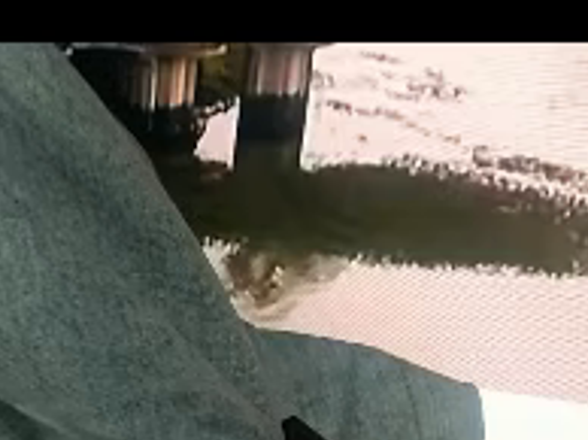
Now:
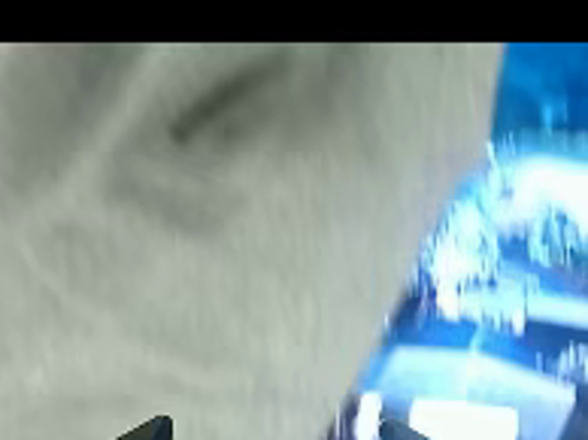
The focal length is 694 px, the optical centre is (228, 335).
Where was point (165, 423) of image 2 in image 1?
on the gripper
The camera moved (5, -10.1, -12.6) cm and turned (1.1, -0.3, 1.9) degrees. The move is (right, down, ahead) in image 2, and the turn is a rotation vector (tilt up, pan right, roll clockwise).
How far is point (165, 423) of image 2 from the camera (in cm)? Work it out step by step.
In image 1: it moves with the camera, so can't triangulate
Depth ≈ 16.2 cm
